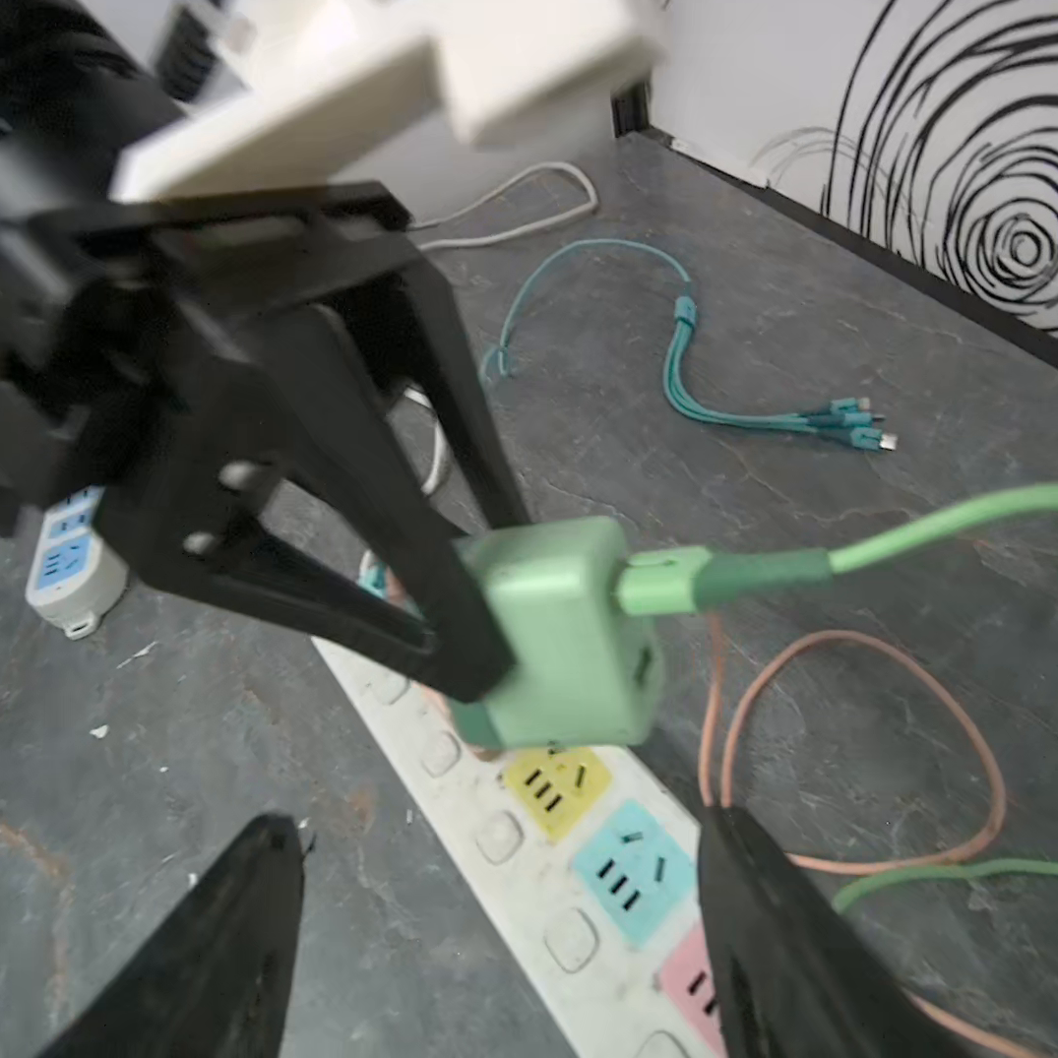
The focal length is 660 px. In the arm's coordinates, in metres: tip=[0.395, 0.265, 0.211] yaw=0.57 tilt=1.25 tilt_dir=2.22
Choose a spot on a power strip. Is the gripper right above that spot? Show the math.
Power strip: pixel (571, 842)
Spot straight below the gripper: (613, 1024)
Error right in the picture ≈ -0.010 m
Error up in the picture ≈ 0.051 m
Picture right, in the arm's axes = (cos(yaw), sin(yaw)) = (cos(0.57), sin(0.57)) = (0.842, 0.540)
Picture up, in the arm's axes = (-sin(yaw), cos(yaw)) = (-0.540, 0.842)
Move = error right × picture right + error up × picture up = -0.010 × (0.842, 0.540) + 0.051 × (-0.540, 0.842) = (-0.036, 0.038) m
Goal = tip + move = (0.395, 0.265) + (-0.036, 0.038) = (0.359, 0.303) m
Length of the move = √((-0.036)² + 0.038²) = 0.052 m
Lined up (within 0.02 m)? 0.052 ≥ 0.02, so no
